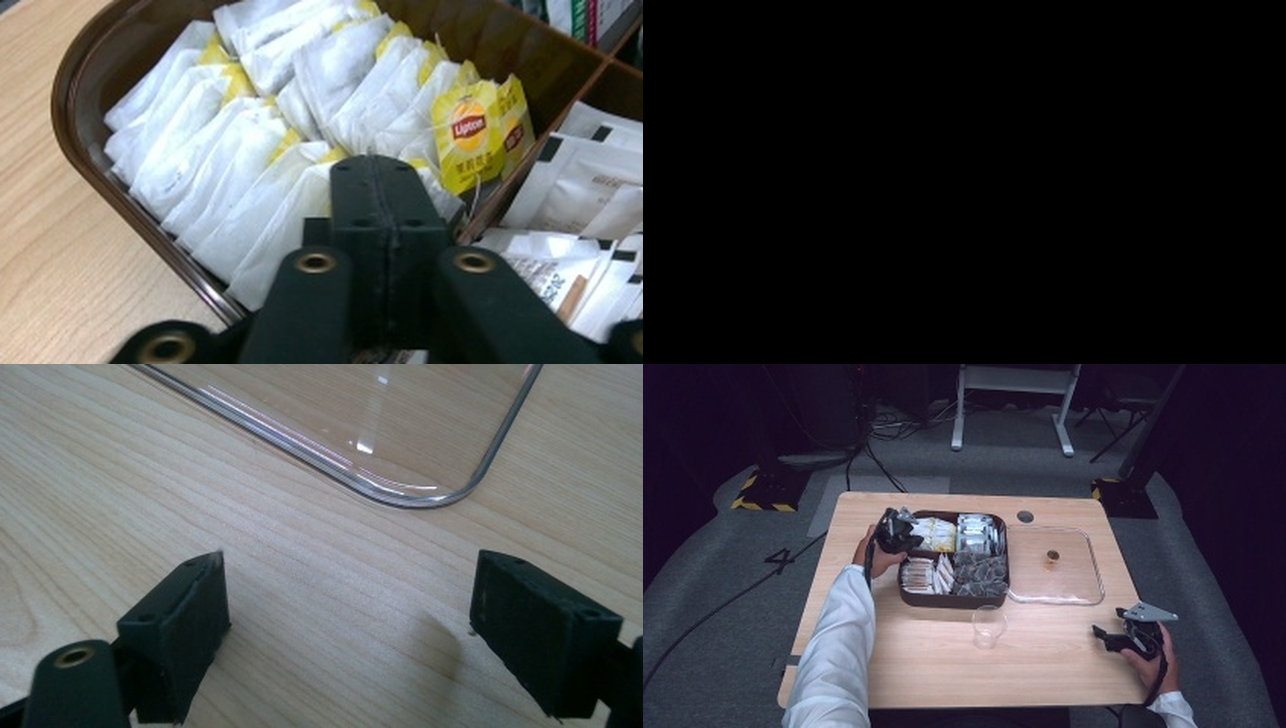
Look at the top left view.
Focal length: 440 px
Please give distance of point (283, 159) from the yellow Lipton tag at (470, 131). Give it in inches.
Around 2.4 in, point to point.

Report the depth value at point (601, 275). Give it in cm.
Somewhere near 10.6 cm.

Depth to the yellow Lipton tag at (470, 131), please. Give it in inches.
Estimated at 5.5 in.

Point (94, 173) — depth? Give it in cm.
Roughly 11.8 cm from the viewpoint.

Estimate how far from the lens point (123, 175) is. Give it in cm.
14.2 cm from the camera.

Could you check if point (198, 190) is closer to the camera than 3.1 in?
no

